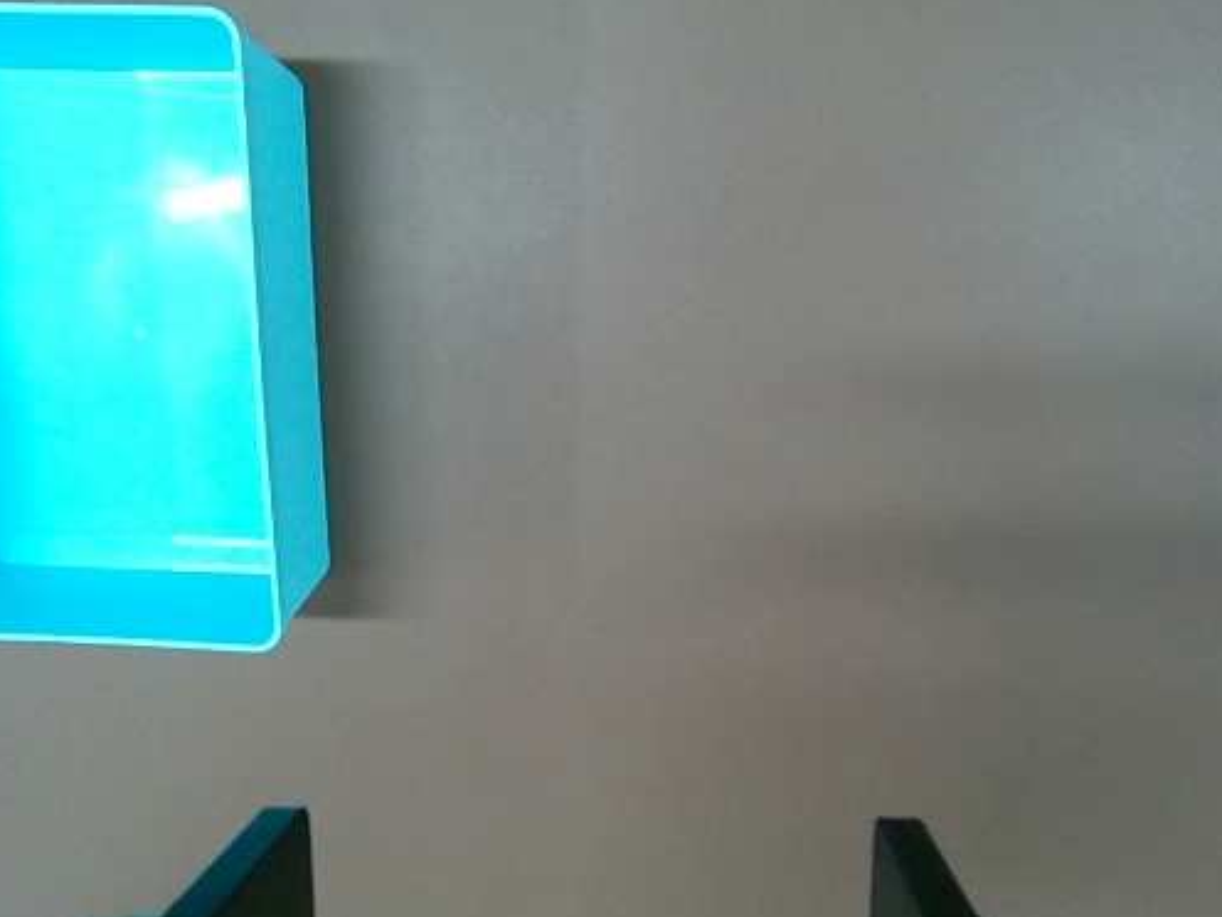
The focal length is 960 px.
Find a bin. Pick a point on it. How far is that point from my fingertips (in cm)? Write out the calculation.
Where the fingertips would meet: pixel (593, 872), depth: about 16.4 cm
Bin: pixel (291, 329), depth: about 53.1 cm
Ahead = object depth - fingertip depth = 53.1 - 16.4 = 36.7 cm
Right of the fingertips: about -19.1 cm
Down from the fingertips: about -16.4 cm
Distance = sqrt(ahead^2 + right^2 + down^2) = sqrt(36.7^2 + (-19.1)^2 + (-16.4)^2) = 44.5 cm
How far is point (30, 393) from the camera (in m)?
0.591
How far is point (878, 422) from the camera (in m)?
0.576
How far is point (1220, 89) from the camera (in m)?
0.526
